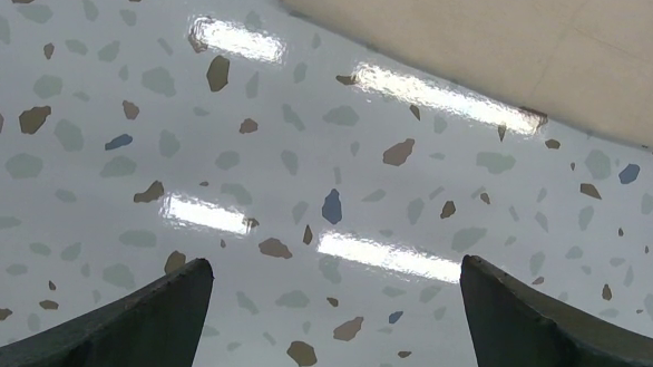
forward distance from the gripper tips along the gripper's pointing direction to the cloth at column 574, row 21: 15.6 centimetres
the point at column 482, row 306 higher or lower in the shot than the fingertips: lower
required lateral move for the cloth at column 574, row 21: right
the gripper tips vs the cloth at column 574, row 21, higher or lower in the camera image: lower
